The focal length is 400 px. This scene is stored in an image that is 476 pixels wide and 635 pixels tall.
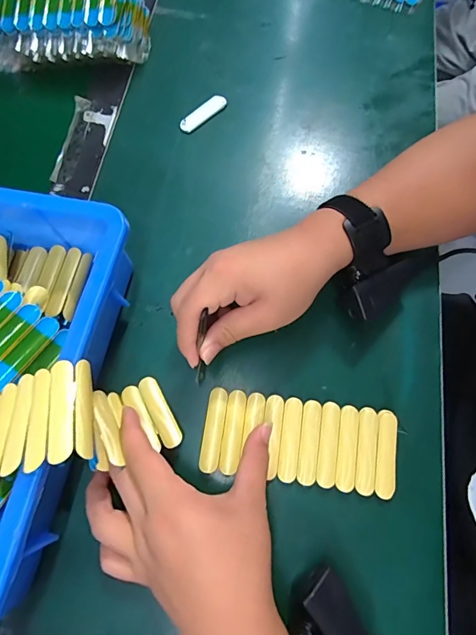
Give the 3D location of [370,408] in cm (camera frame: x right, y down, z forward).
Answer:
(11.3, 7.4, 33.0)

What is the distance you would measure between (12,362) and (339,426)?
251 millimetres

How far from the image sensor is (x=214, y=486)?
1.031ft

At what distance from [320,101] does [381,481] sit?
383 millimetres

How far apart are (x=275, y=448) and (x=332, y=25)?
489 millimetres

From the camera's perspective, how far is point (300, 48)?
435 millimetres

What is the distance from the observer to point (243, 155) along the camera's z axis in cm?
41.0

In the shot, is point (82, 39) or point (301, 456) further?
point (82, 39)

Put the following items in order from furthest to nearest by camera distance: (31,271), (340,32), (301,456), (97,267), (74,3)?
(340,32) > (74,3) > (31,271) > (301,456) > (97,267)

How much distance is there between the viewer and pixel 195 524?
26.2cm

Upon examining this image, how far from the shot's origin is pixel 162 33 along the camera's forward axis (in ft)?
1.473

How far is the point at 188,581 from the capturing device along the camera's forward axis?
0.827 feet

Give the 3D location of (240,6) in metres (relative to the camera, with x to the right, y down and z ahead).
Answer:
(0.004, -0.394, 0.467)

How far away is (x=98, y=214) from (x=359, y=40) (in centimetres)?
39.2

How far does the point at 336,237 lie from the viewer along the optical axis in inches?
11.56

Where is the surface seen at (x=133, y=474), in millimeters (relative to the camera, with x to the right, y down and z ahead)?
(-69, 105, 290)

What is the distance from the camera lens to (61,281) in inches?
13.66

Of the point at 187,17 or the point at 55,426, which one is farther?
the point at 187,17

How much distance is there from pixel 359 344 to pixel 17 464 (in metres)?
0.262

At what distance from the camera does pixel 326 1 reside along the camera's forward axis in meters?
0.463

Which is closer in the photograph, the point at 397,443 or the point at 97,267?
the point at 97,267

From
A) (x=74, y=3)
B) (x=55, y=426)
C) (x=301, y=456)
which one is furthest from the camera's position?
(x=74, y=3)

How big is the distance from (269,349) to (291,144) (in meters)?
0.226
